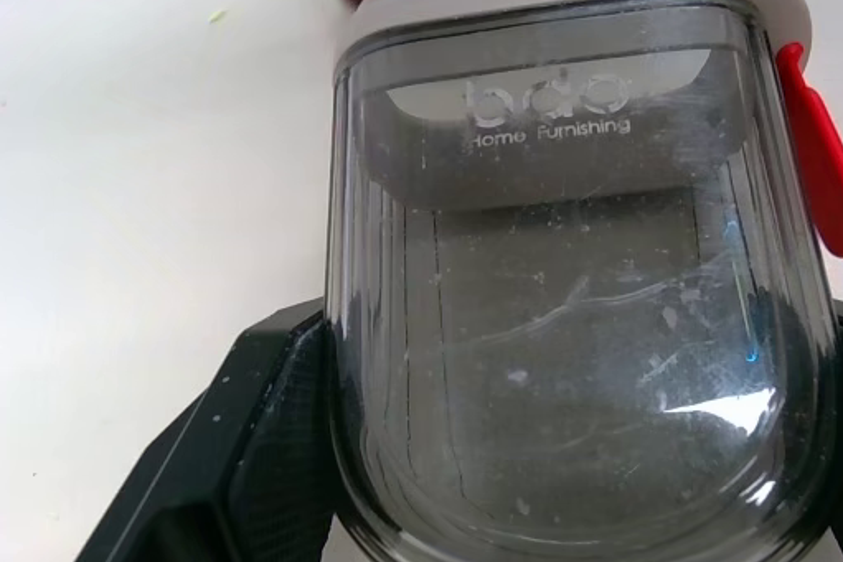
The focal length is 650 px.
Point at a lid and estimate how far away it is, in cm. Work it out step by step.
Pixel: (579, 300)
Edges: (329, 304), (828, 304)
Size in the image = 828 - 329 = 499 px
Physical size ≈ 6.4 cm
Distance = focal length * physical size / size in the image = 650 * 6.4 / 499 = 8.3 cm
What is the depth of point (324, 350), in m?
0.086
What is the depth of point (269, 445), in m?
0.066
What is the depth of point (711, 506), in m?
0.072
